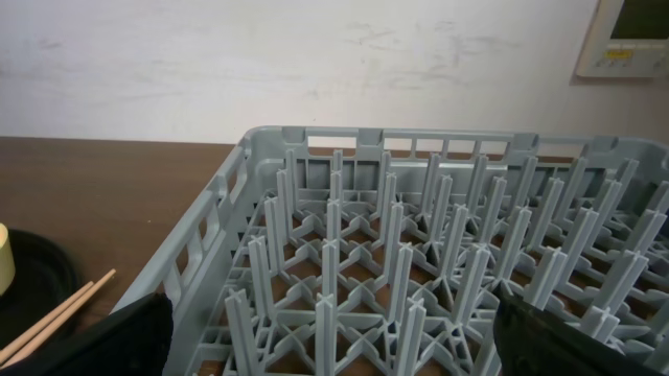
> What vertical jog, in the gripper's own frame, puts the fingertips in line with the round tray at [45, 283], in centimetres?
14.5 down
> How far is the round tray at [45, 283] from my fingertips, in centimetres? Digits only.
35.7
